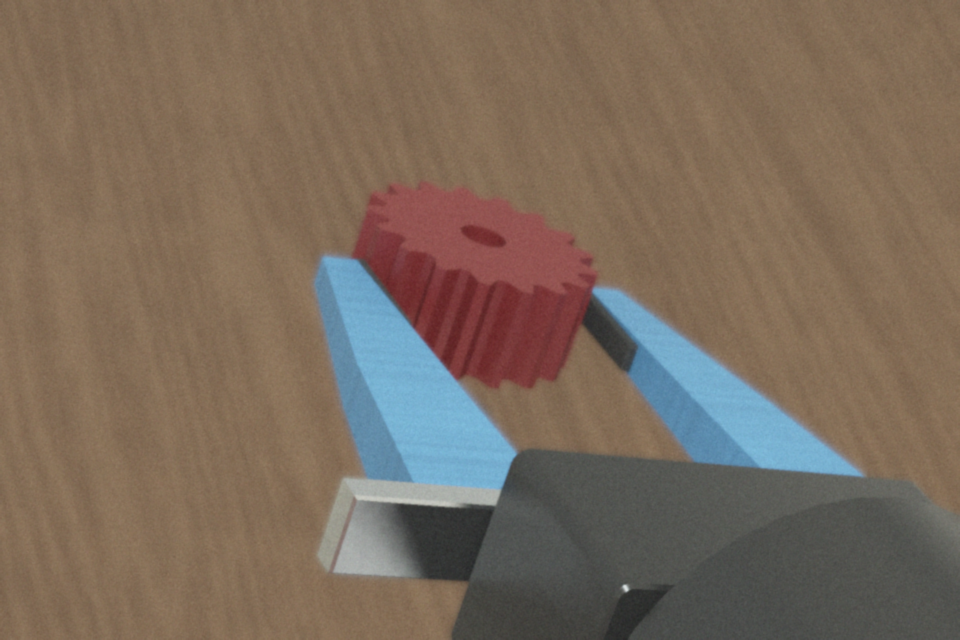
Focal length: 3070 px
Prompt: Does the gear at [479, 280] or point [640, 417] sit farther from the camera?
[A] the gear at [479, 280] [B] point [640, 417]
Response: [B]

Prompt: depth from camera for point [676, 453]
[A] 221 cm [B] 145 cm [C] 62 cm [D] 95 cm
Response: [A]

Prompt: Find the depth of point [378, 67].
[A] 121 cm [B] 253 cm
Response: [B]

Prompt: Which would the camera see as farther away: point [318, 200] or point [565, 322]?
[A] point [318, 200] [B] point [565, 322]
Response: [A]

Prompt: What's the distance to point [351, 469] from the camera position?
[A] 87 cm [B] 136 cm [C] 332 cm [D] 212 cm
Response: [D]

Prompt: What's the as-the-crow-flies distance from the gear at [479, 280] to point [318, 200]?
[A] 183 cm [B] 342 cm
Response: [A]

Prompt: How far away does point [581, 534] sit from the point where this was shot?
[A] 22 cm [B] 11 cm [C] 44 cm [D] 88 cm
Response: [C]

